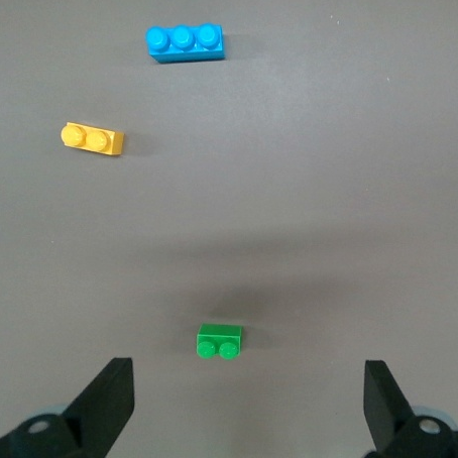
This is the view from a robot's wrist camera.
If the gripper must move away from the green two-stud brick at <220, 342>, should it shift left or right in this view?
(1) left (2) right
2
Suppose the green two-stud brick at <220, 342> is slid to the right in the camera's view while the gripper stays still. Relative to the gripper, is the green two-stud brick at <220, 342> moving toward it or away from it?
(1) away from it (2) toward it
2
Which edge of the image, right or left, should be trimmed inward to remove the blue three-stud brick at <184, 42> while keeping the yellow block at <92, 138>?
(1) right (2) left
1
